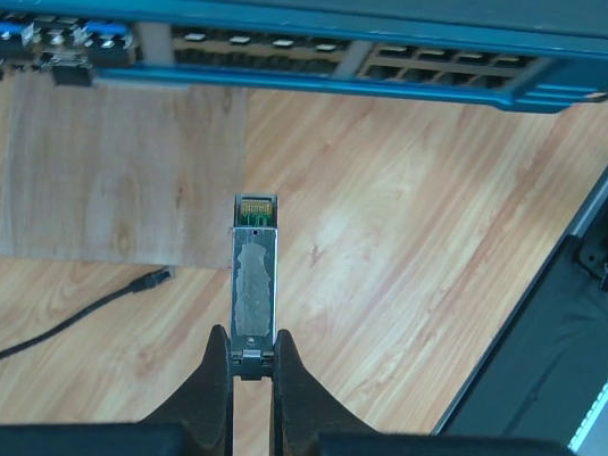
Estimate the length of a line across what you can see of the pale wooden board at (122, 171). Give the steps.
Actual size ≈ 22.3 cm
Endpoints: (5, 163), (243, 181)
Size in the image = √((243 - 5)² + (181 - 163)²) = 239 px
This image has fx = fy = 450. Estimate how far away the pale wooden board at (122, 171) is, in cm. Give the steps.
Distance = focal length · actual size / size in the image = 450 · 22.3 / 239 = 42.0 cm
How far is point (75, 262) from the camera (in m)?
0.422
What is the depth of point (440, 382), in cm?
45.2
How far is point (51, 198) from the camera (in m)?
0.412
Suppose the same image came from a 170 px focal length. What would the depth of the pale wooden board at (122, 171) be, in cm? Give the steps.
Distance = focal length · actual size / size in the image = 170 · 22.3 / 239 = 15.9 cm
